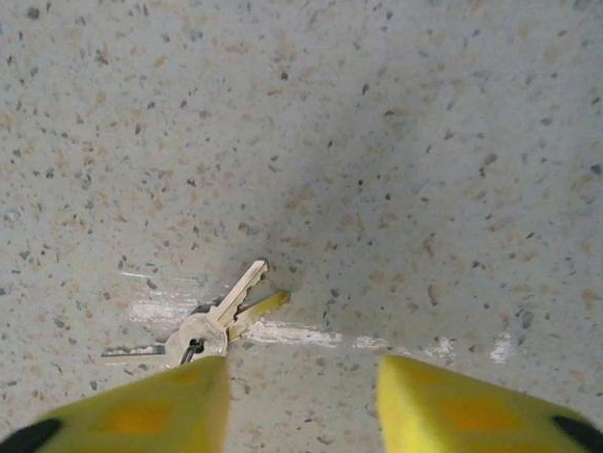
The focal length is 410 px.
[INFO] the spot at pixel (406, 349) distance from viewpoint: 12.1cm
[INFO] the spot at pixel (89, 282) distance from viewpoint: 13.2cm
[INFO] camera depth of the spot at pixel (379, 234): 11.5cm
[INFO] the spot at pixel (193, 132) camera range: 11.7cm
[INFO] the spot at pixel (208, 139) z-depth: 11.7cm
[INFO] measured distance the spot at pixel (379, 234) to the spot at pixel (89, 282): 9.4cm
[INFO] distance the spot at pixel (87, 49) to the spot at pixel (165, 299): 7.8cm
